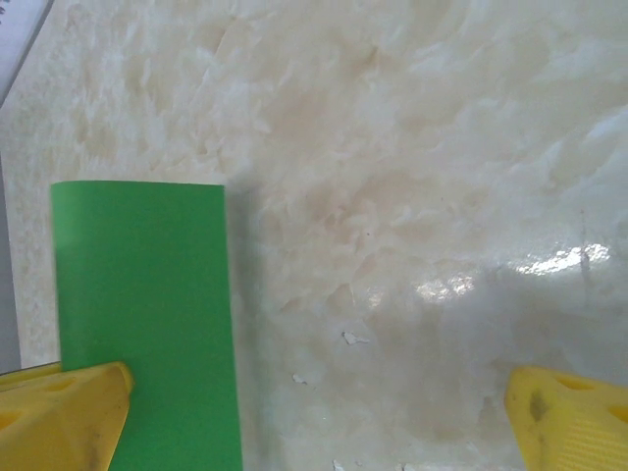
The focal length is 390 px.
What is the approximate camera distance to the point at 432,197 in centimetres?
18.6

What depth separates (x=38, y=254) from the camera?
0.560 meters

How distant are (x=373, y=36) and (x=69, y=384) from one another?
0.205 metres

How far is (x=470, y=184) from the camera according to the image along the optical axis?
0.574 ft

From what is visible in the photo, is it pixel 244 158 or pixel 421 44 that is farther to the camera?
pixel 244 158

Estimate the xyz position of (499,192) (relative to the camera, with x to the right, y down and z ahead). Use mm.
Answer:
(81, -20, 167)

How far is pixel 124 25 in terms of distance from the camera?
383 mm

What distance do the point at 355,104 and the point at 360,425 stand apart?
0.178m

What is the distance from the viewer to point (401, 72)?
19.6 centimetres

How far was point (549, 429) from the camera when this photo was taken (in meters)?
0.078

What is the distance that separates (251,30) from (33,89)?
0.484 m

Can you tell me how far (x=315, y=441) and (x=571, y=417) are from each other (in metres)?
0.192

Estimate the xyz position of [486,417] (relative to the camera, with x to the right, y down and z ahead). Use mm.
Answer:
(77, 80, 172)

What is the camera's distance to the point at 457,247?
17.9 cm

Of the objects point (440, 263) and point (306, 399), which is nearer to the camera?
point (440, 263)

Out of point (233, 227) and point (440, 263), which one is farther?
point (233, 227)

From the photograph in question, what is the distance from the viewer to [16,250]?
0.636 m

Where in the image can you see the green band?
(147, 314)
